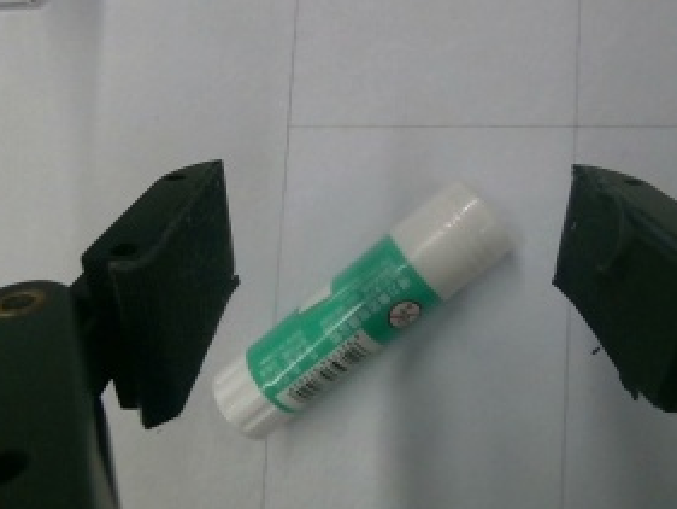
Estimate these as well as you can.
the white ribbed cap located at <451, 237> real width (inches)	1.0
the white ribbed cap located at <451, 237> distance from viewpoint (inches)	5.7
